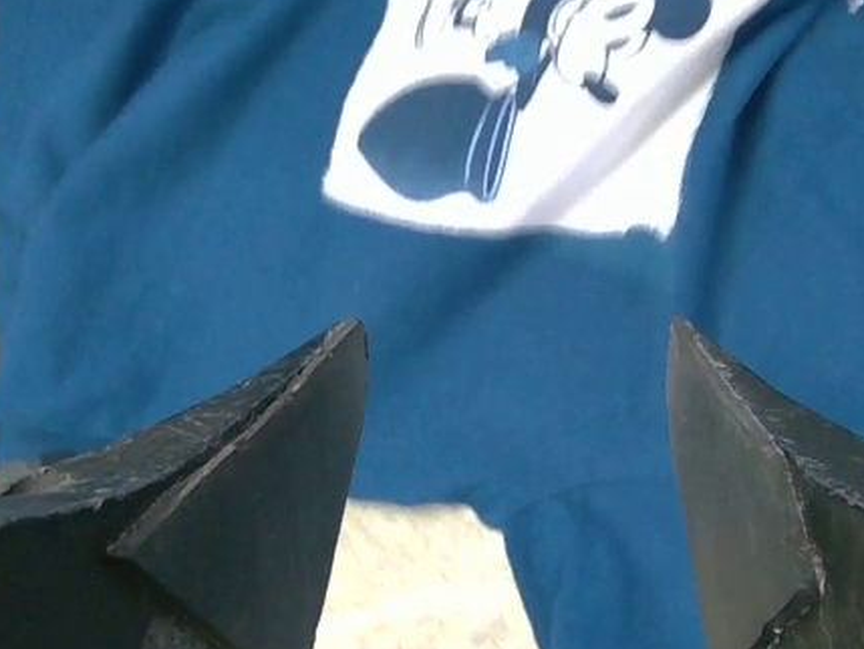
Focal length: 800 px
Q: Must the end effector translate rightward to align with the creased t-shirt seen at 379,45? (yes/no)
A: No
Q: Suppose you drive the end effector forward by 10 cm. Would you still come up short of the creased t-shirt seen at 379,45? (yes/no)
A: Yes
